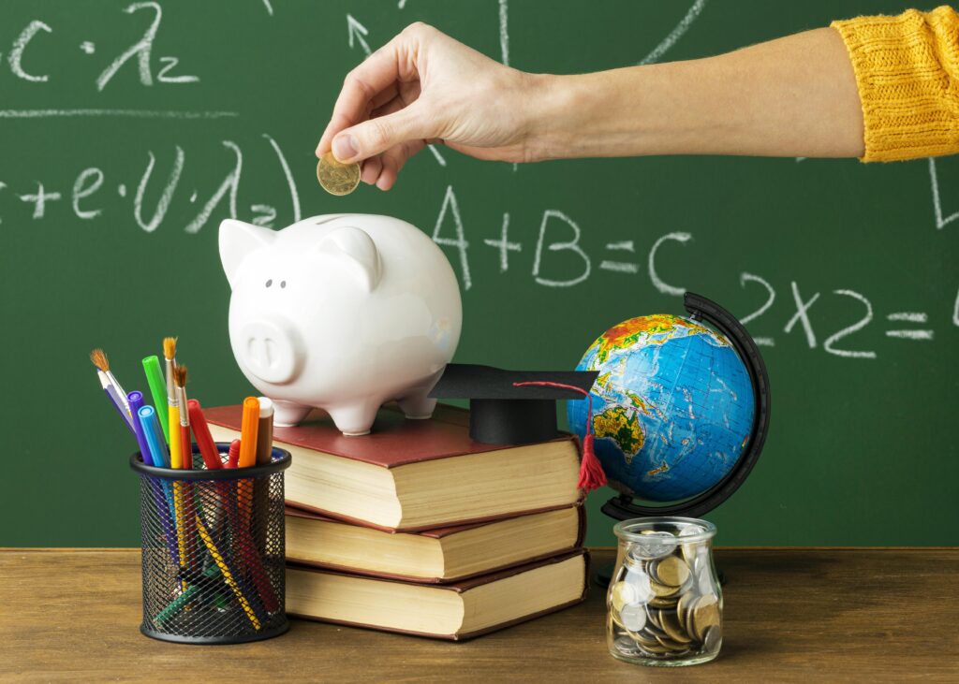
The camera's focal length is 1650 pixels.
### Width across the black mesh pencil holder seen at (212, 551), please.
1: 78 millimetres
2: 40 millimetres
1

### how long the globe stand seen at (748, 453) in real life
1: 360 millimetres
2: 46 millimetres
3: 181 millimetres
4: 91 millimetres
3

### For a two-finger grasp, how wide is the white piggy bank seen at (341, 315)?
1: 22 millimetres
2: 140 millimetres
3: 76 millimetres
4: 41 millimetres
2

### How much jaw opening does the globe seen at (665, 406) require?
1: 113 millimetres
2: 29 millimetres
3: 222 millimetres
4: 58 millimetres
1

